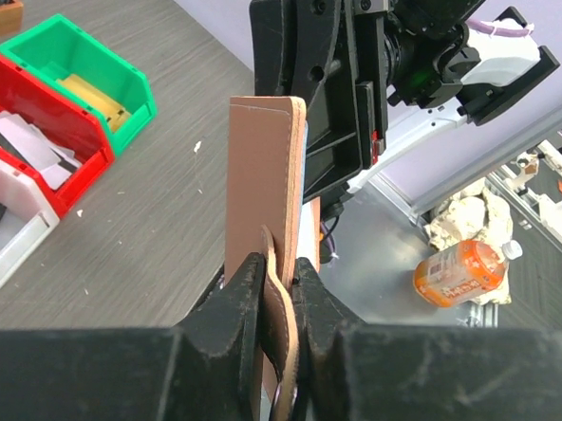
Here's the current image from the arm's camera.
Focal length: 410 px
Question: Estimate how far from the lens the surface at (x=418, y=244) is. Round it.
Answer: It's 92 cm away.

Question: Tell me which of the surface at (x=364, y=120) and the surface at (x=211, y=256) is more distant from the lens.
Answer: The surface at (x=211, y=256) is the more distant one.

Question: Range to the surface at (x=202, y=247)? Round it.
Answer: The surface at (x=202, y=247) sits about 60 cm away.

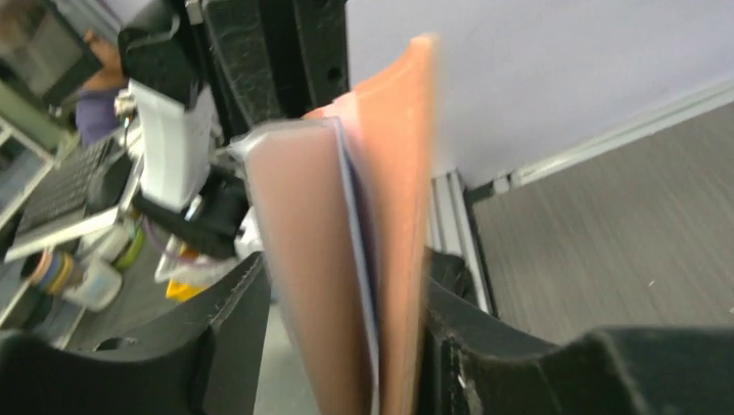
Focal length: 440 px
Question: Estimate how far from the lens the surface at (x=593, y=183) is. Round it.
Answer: It's 62 cm away.

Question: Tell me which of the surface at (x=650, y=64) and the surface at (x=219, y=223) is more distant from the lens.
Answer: The surface at (x=650, y=64) is the more distant one.

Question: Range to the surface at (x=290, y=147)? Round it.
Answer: The surface at (x=290, y=147) sits about 9 cm away.

